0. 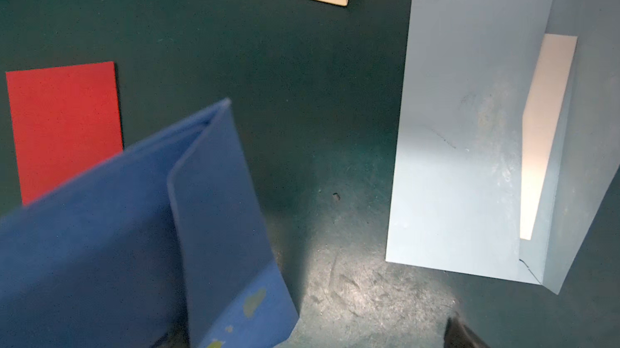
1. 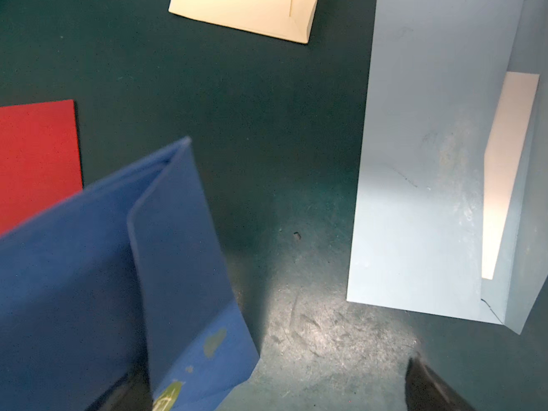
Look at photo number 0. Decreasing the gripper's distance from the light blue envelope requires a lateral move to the right.
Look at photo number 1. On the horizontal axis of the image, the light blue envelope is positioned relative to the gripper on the right.
